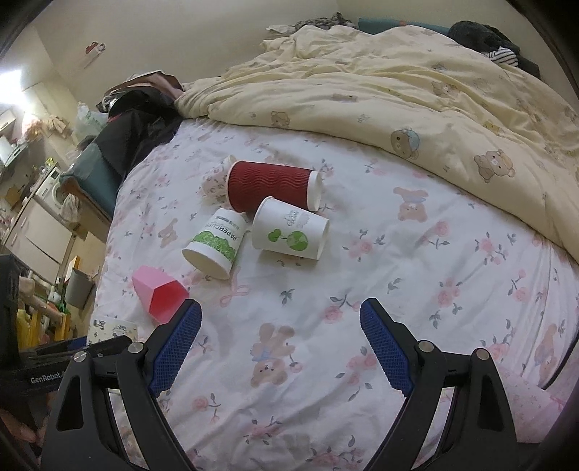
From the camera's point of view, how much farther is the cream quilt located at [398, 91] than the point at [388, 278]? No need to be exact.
13 centimetres.
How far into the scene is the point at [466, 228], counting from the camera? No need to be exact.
21 centimetres.
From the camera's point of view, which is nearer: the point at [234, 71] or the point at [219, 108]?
The point at [219, 108].
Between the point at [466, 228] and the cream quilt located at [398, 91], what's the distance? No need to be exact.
35 centimetres.
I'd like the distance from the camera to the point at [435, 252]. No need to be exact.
22 centimetres.
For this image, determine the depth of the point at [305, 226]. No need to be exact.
25 centimetres.
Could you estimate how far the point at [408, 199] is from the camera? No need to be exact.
27 centimetres.
